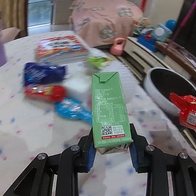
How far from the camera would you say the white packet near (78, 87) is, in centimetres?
That's 21.8 cm.
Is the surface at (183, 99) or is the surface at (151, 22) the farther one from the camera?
The surface at (151, 22) lies farther out.
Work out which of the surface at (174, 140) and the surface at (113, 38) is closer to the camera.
the surface at (174, 140)
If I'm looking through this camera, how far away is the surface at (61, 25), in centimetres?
It's about 268.4 cm away.
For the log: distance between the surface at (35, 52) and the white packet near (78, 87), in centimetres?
Just about 28.7 cm.
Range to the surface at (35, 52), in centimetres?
35.8 cm from the camera.
